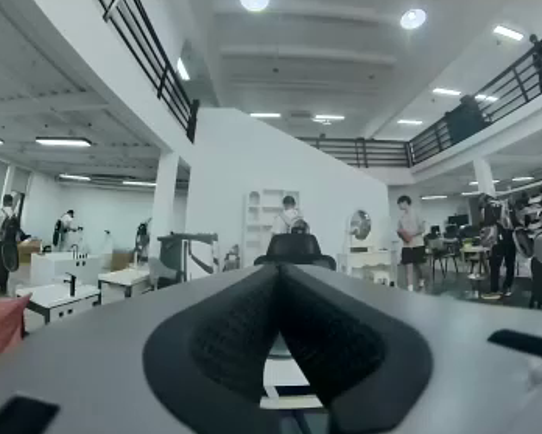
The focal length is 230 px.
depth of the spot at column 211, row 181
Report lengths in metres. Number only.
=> 4.978
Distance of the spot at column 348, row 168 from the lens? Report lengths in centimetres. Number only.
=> 516.3
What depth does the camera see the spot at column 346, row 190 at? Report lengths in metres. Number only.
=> 5.090
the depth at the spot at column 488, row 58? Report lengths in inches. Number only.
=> 201.6
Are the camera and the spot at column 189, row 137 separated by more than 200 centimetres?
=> Yep.
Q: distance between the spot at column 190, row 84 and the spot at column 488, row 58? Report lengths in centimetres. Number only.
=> 1071.3
